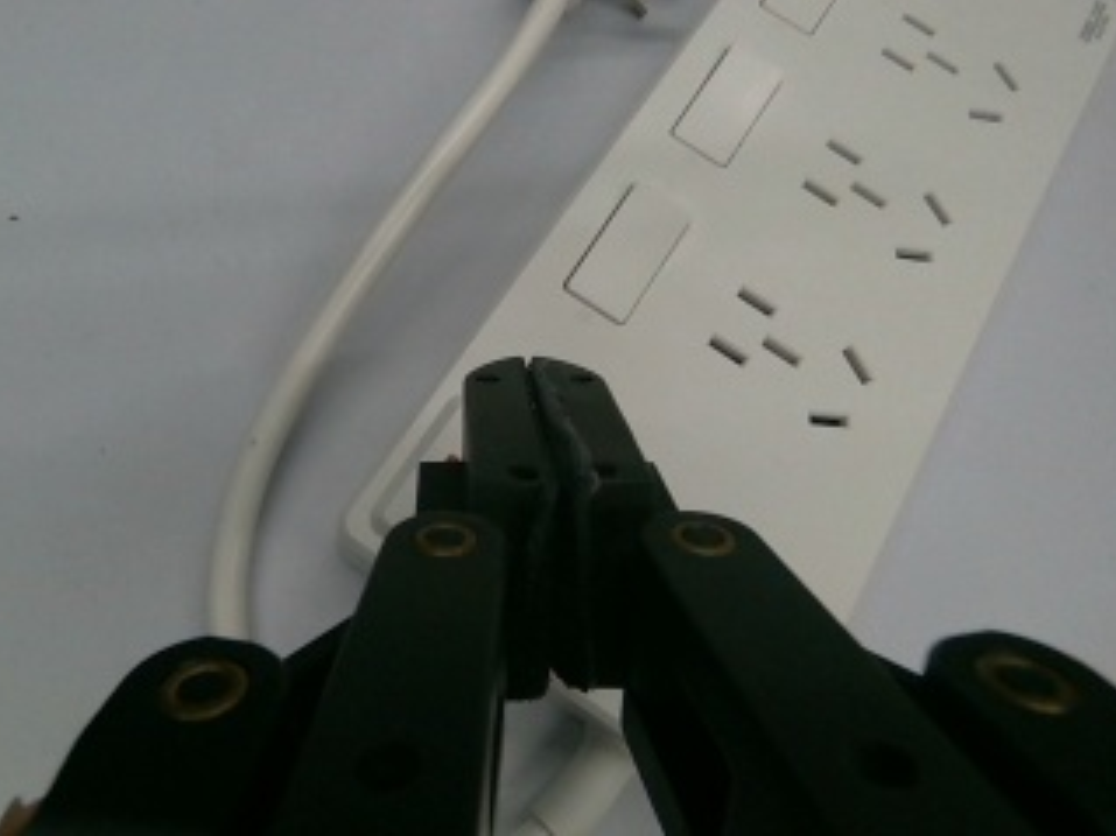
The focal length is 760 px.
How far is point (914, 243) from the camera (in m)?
0.16
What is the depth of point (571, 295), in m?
0.15
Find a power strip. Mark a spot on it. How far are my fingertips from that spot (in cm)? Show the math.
Where the fingertips would meet: pixel (543, 430), depth ~ 11.2 cm
Power strip: pixel (771, 264), depth ~ 15.4 cm
Ahead = object depth - fingertip depth = 15.4 - 11.2 = 4.2 cm
Right of the fingertips ~ 5.0 cm
Down from the fingertips ~ -3.3 cm
Distance = sqrt(ahead**2 + right**2 + down**2) = sqrt(4.2**2 + 5.0**2 + (-3.3)**2) = 7.3 cm
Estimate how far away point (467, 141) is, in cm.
15.6
